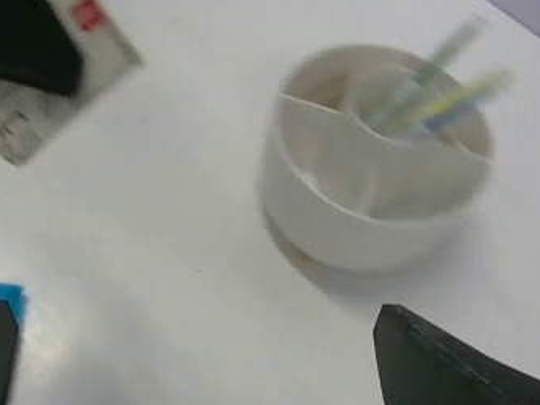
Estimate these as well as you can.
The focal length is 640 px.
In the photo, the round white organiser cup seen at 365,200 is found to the right of the gripper.
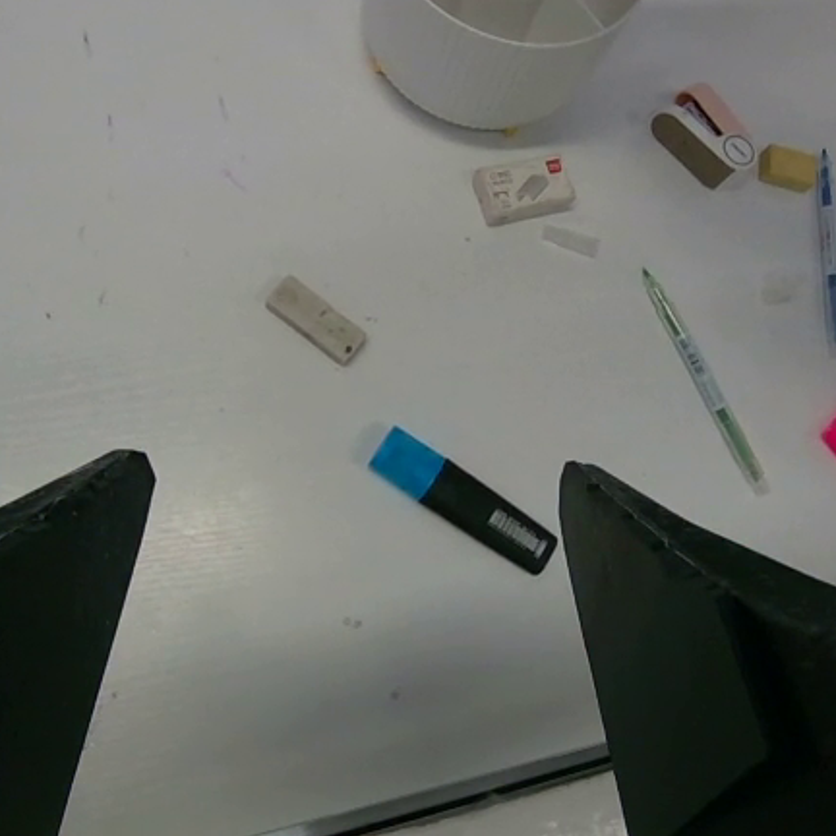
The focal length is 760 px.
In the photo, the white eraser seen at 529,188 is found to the right of the gripper.
